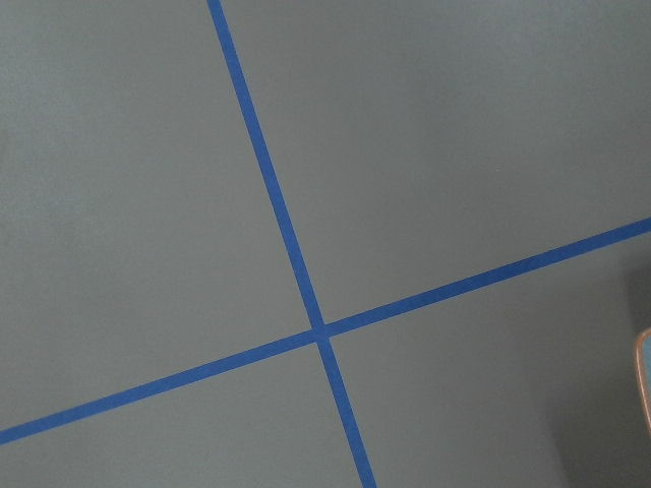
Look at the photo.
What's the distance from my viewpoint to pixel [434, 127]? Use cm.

36.7 centimetres.

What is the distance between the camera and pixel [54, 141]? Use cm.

37.7 centimetres.

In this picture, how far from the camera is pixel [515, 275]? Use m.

0.358 metres.

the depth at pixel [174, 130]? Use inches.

14.7 inches.

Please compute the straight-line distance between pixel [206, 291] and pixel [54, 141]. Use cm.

17.3 centimetres.

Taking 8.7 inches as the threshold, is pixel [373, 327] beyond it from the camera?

Yes.

